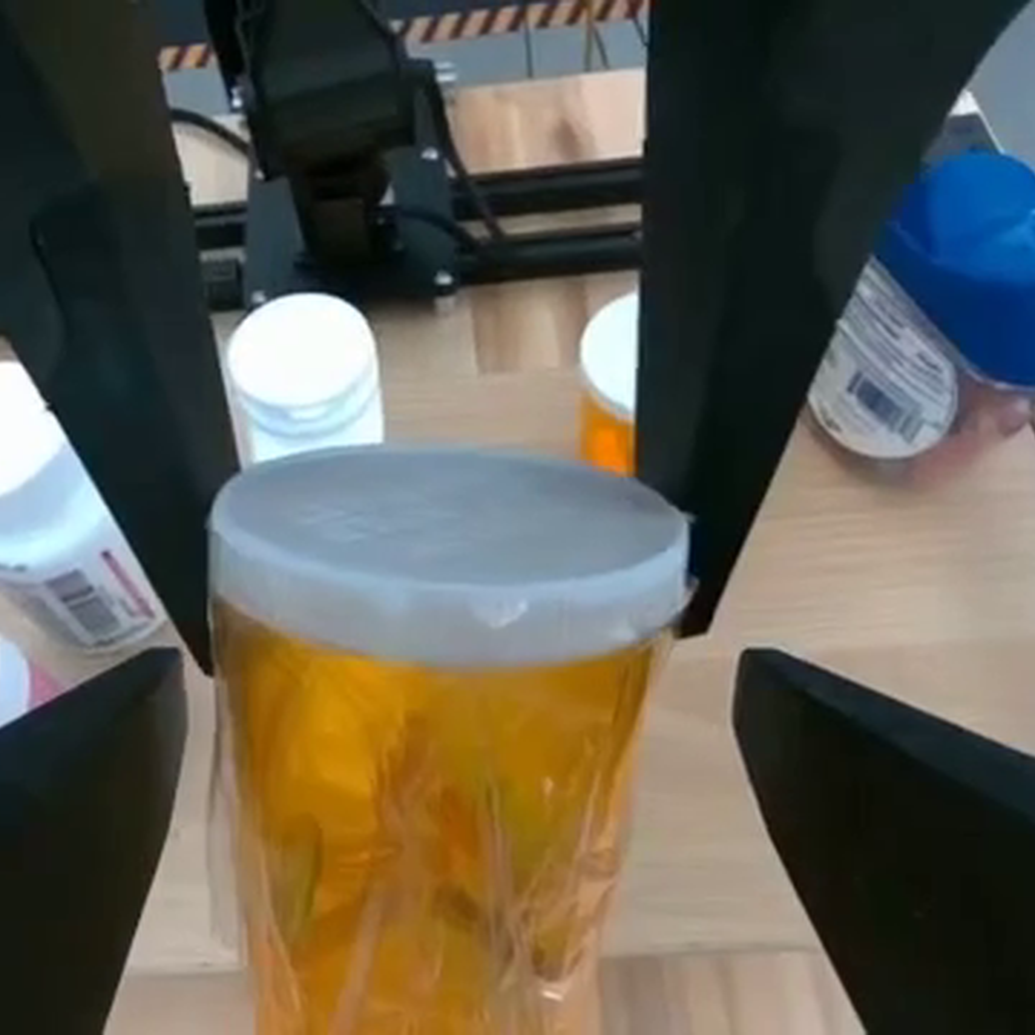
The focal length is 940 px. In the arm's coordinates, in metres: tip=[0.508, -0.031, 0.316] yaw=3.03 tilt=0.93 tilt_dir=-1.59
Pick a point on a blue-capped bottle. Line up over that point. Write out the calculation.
Blue-capped bottle: pixel (953, 288)
Spot straight below the gripper: (472, 683)
Offset right in the image ≈ 0.127 m
Offset up in the image ≈ 0.136 m
Image right, in the arm's axes = (cos(yaw), sin(yaw)) = (cos(3.03), sin(3.03)) = (-0.994, 0.111)
Image up, in the arm's axes = (-sin(yaw), cos(yaw)) = (-0.111, -0.994)
Move = offset right · image right + offset up · image up = 0.127 · (-0.994, 0.111) + 0.136 · (-0.111, -0.994) = (-0.141, -0.121) m
Goal = tip + move = (0.508, -0.031) + (-0.141, -0.121) = (0.367, -0.152) m
Distance to move = √((-0.141)² + (-0.121)²) = 0.186 m
Lined up to begin with (within 0.02 m)? 0.186 ≥ 0.02, so no
